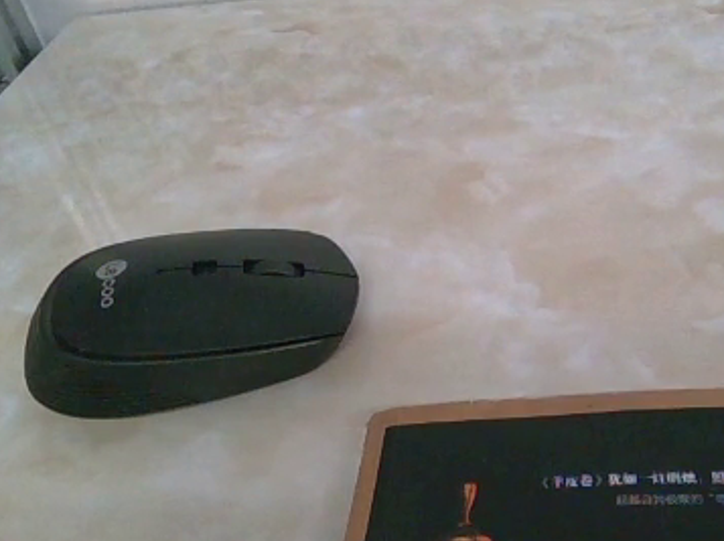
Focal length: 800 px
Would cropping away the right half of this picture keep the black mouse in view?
Yes
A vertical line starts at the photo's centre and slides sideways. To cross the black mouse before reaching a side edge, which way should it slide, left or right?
Left
